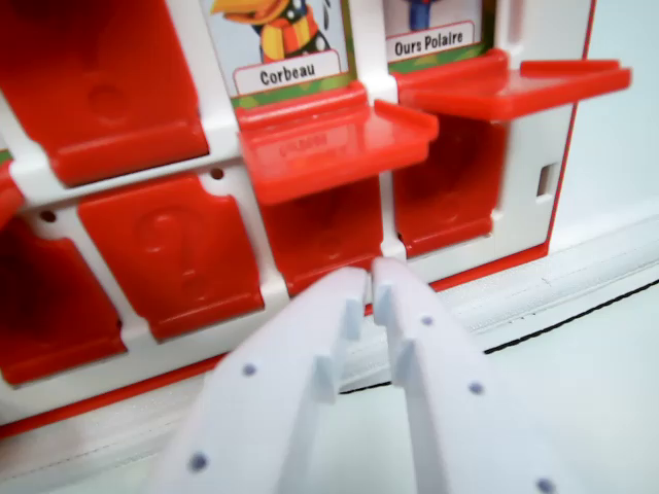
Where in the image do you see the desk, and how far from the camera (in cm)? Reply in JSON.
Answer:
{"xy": [577, 391], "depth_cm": 12.1}

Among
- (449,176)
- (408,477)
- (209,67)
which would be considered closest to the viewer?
(209,67)

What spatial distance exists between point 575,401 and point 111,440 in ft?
0.466

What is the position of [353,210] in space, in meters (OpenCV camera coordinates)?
(0.005, -0.005, 0.083)

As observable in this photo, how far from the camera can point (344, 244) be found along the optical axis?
87 mm

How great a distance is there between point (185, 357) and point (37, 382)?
0.032 metres

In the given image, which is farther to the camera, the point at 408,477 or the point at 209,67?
the point at 408,477

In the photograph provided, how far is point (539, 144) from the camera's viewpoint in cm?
8.9

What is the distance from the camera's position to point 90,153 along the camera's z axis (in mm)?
61

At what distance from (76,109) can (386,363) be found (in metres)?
0.097

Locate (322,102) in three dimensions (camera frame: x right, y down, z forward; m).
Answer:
(-0.002, -0.026, 0.069)

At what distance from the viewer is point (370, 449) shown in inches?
4.36

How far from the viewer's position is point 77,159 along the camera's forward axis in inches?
2.40

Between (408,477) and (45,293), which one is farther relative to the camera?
(408,477)

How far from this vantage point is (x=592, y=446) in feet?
0.379

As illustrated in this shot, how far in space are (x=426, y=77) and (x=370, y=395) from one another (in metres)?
0.095

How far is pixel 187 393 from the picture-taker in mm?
97

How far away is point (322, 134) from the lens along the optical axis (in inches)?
2.36
